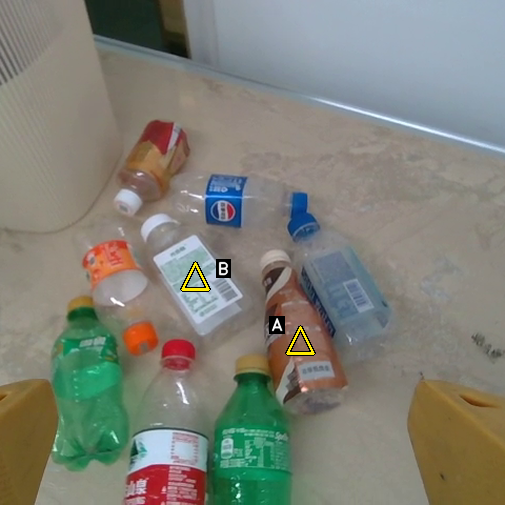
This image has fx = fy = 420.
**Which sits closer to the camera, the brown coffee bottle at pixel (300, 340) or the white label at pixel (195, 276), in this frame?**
the brown coffee bottle

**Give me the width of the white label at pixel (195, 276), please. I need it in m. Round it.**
approx. 0.05 m

